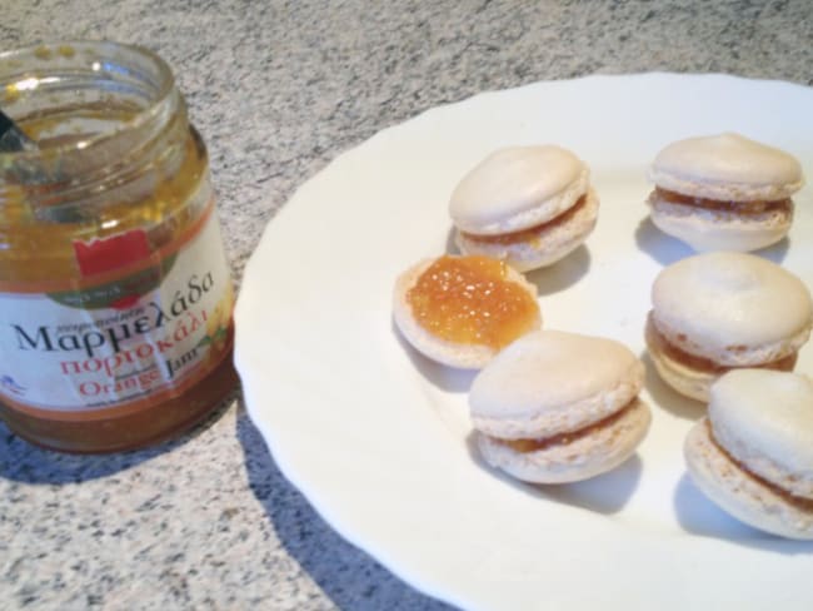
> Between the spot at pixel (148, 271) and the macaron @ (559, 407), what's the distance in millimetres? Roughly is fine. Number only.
106
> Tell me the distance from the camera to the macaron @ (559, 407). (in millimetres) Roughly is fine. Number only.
325
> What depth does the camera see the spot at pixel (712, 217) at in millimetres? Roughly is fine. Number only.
399
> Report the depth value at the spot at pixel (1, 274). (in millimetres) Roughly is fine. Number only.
311
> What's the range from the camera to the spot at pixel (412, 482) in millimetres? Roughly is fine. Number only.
326
